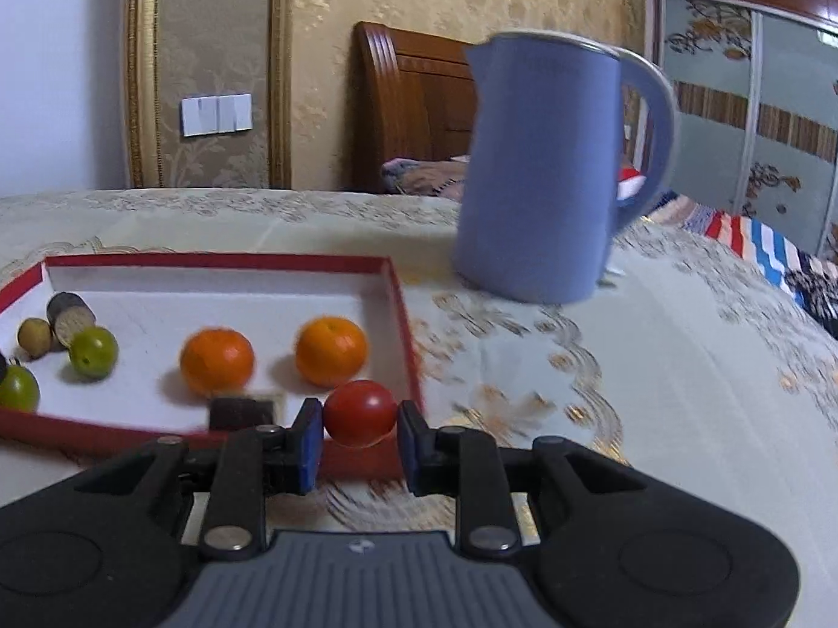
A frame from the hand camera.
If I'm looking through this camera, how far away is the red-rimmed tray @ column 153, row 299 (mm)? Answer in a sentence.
Seen from the camera, the red-rimmed tray @ column 153, row 299 lies at a depth of 350 millimeters.
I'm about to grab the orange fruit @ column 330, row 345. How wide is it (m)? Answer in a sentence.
A gripper closing on the orange fruit @ column 330, row 345 needs an opening of about 0.041 meters.
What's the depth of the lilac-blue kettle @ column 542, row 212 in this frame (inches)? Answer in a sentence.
Relative to the camera, the lilac-blue kettle @ column 542, row 212 sits at a depth of 13.7 inches.
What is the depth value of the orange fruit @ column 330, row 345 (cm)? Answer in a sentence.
In this image, the depth of the orange fruit @ column 330, row 345 is roughly 25.3 centimeters.
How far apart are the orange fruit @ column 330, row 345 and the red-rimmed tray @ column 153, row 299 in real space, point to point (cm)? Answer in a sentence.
The real-world distance between the orange fruit @ column 330, row 345 and the red-rimmed tray @ column 153, row 299 is approximately 18.6 centimeters.
